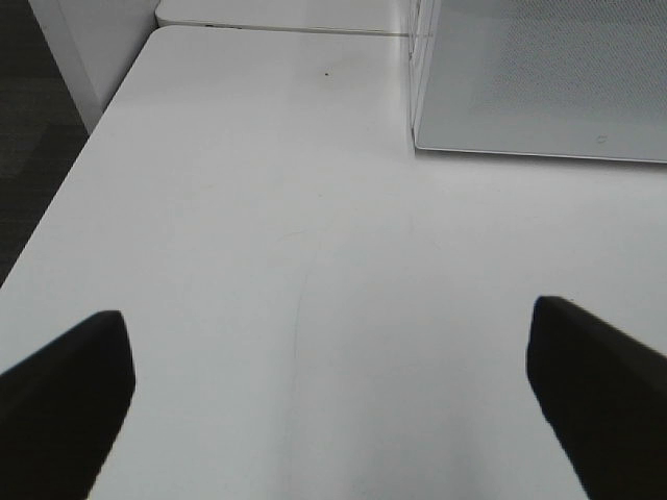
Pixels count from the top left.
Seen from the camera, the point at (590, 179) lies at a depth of 51.4 centimetres.
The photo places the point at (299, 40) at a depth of 68.9 centimetres.
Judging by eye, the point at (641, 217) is 48.2 centimetres from the camera.
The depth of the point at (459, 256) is 45.2 centimetres.
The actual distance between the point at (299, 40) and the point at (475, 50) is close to 32.0 centimetres.
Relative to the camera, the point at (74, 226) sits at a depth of 47.5 centimetres.
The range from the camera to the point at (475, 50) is 43.4 centimetres.
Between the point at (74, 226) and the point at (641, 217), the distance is 52.3 centimetres.
